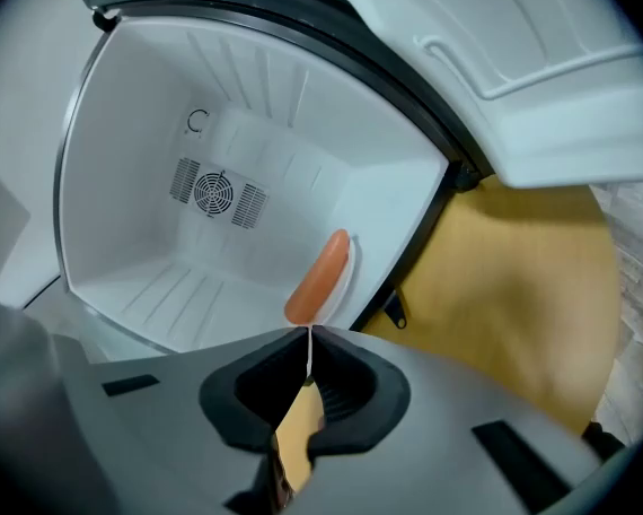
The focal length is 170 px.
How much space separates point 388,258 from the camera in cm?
18.6

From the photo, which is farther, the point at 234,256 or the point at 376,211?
the point at 234,256

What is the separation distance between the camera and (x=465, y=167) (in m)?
0.144

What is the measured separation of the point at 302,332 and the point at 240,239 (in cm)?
29.1

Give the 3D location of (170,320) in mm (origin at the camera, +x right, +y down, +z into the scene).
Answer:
(-228, 101, 201)

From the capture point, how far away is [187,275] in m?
0.291

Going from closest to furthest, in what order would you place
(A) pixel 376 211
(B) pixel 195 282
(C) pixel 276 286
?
(A) pixel 376 211, (B) pixel 195 282, (C) pixel 276 286

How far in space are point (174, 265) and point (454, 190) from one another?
1.609 feet

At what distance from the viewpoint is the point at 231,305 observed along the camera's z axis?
30.2 cm

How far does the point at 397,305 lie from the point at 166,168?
45.8 centimetres

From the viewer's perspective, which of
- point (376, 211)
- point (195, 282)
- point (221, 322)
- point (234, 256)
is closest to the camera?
point (376, 211)

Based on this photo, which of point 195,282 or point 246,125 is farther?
point 195,282

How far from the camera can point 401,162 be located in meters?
0.196

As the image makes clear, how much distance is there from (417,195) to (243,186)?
0.963ft

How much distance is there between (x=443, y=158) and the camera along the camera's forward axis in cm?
14.5

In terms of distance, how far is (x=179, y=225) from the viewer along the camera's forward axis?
0.286m

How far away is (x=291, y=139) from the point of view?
0.272 m

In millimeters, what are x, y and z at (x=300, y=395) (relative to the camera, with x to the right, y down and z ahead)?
(-42, 303, 318)

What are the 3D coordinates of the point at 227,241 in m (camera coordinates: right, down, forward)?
(-0.198, -0.032, 0.327)

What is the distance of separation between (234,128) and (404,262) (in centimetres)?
35.5

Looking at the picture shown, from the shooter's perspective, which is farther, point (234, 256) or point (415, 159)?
point (234, 256)

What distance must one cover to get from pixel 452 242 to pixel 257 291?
37.3cm

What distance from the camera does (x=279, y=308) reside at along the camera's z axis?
36.6 cm
